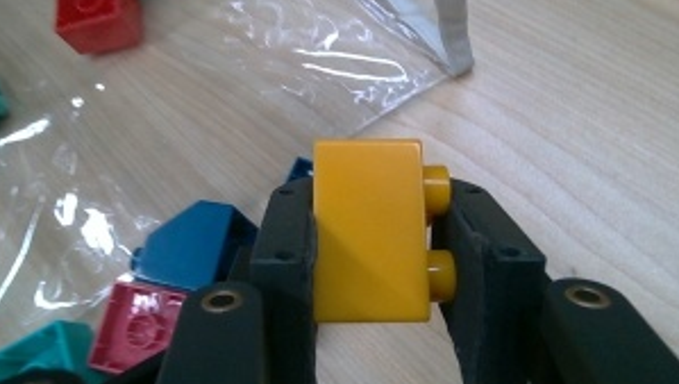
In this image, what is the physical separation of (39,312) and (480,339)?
192 millimetres

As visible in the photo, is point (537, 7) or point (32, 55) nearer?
point (537, 7)

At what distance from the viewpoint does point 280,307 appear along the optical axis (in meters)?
0.07

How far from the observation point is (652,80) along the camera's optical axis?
194 mm

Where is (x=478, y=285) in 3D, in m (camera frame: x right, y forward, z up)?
(0.022, 0.077, -0.014)

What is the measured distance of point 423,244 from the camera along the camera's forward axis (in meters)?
0.09

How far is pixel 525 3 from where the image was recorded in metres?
0.21

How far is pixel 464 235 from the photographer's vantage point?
8.5 centimetres

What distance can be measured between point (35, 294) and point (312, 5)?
0.572 ft

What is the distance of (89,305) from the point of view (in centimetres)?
19.8

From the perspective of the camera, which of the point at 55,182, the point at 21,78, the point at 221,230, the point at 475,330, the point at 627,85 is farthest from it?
the point at 21,78

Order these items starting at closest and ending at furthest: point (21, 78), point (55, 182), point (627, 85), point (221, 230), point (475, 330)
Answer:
point (475, 330) < point (221, 230) < point (627, 85) < point (55, 182) < point (21, 78)

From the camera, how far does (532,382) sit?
75 millimetres

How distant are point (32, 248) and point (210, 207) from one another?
0.10 meters

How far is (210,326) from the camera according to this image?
65mm

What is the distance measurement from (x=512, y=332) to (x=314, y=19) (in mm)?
186

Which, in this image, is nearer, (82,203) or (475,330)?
(475,330)

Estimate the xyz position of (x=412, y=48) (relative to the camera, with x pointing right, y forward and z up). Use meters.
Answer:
(0.032, 0.214, 0.062)

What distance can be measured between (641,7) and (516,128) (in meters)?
0.08

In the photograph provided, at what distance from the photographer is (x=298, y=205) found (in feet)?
0.31

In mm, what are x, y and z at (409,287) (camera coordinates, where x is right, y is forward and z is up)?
(13, 89, -17)

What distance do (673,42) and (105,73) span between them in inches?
9.85
